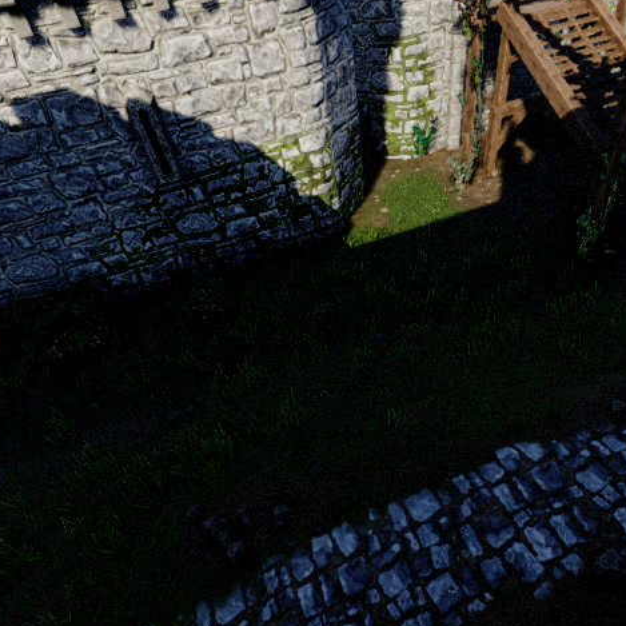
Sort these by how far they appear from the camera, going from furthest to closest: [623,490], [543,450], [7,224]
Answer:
[7,224]
[543,450]
[623,490]

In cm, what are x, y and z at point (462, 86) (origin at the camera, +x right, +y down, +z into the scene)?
(616, -919, 1747)

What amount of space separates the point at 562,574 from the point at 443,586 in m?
1.31

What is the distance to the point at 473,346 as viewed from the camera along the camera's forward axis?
9886mm

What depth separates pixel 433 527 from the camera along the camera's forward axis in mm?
5216

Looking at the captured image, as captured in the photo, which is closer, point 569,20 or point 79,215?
point 79,215

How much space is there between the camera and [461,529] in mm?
5090

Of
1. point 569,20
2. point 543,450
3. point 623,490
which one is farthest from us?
point 569,20

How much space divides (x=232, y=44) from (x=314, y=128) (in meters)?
3.06

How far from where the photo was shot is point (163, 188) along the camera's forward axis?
13.1 meters

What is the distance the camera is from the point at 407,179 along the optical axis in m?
18.1

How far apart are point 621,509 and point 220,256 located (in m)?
13.0

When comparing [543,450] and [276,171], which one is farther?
[276,171]

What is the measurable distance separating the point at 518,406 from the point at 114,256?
40.5 ft

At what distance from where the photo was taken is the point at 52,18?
10251 mm

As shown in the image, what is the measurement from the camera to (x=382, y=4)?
16170 mm

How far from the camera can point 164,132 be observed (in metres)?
12.2

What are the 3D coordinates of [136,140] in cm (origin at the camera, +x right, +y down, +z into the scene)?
(-469, -461, 1215)

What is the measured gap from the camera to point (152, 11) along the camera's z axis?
1065 centimetres

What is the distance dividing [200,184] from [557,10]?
13.0m

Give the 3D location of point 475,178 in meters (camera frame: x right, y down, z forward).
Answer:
(6.67, -5.43, 17.16)

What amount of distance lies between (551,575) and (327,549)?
2.67 m
